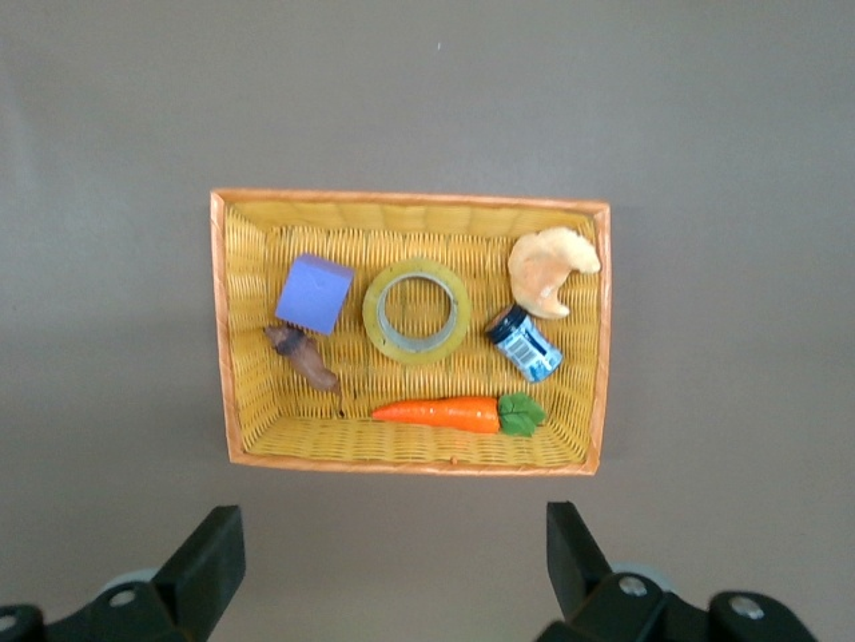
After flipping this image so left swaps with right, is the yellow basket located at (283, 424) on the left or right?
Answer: right
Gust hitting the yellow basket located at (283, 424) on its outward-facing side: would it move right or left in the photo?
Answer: right
